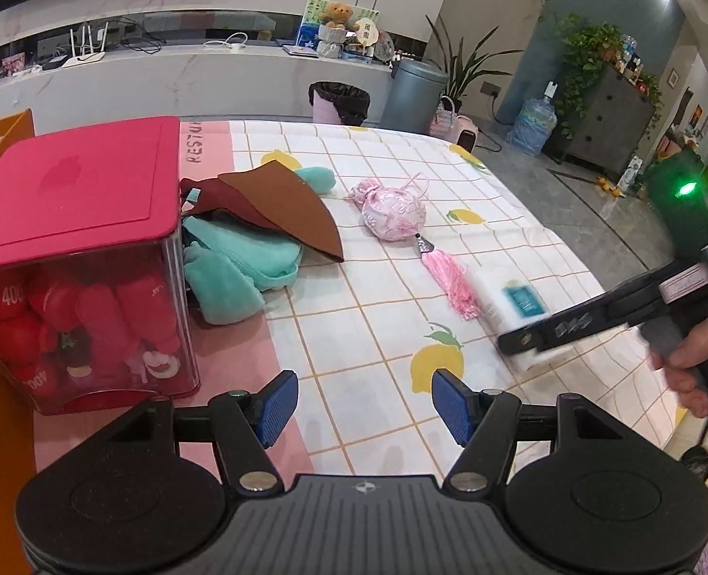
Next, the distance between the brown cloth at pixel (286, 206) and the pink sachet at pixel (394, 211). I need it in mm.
Straight line: 95 mm.
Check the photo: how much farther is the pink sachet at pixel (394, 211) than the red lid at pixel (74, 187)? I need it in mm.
About 192 mm.
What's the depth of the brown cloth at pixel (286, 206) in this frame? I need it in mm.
The camera is 268 mm from the brown cloth at pixel (286, 206).
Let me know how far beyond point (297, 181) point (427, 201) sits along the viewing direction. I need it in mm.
Something like 93 mm.
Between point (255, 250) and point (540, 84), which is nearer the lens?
Closer: point (255, 250)
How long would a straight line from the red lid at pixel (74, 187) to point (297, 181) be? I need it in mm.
I'd say 213 mm.
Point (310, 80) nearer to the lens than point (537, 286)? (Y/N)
N
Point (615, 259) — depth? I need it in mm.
I'd estimate 1453 mm.
